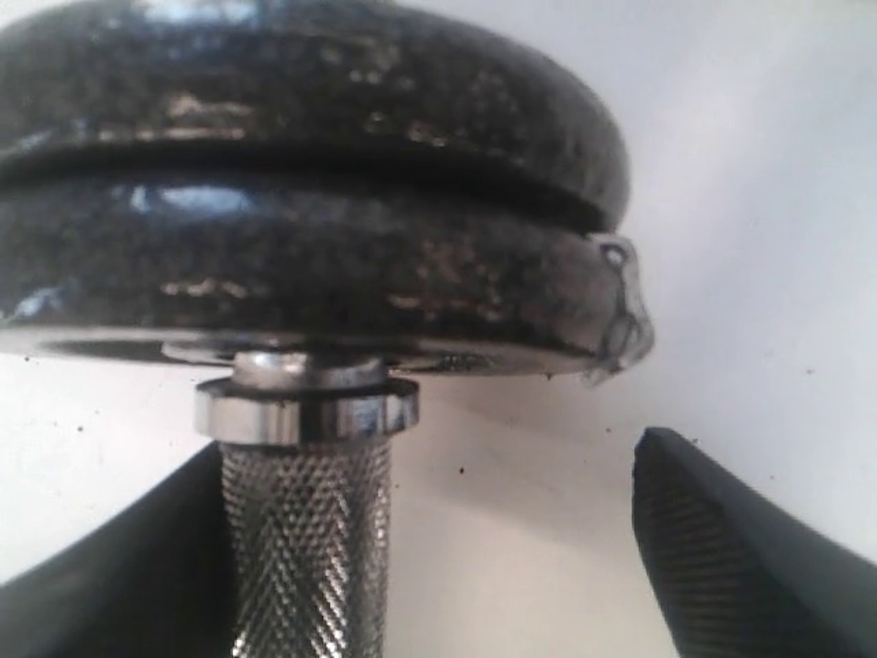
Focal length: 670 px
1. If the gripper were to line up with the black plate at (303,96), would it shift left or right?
left
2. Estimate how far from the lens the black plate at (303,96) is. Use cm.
5.7 centimeters
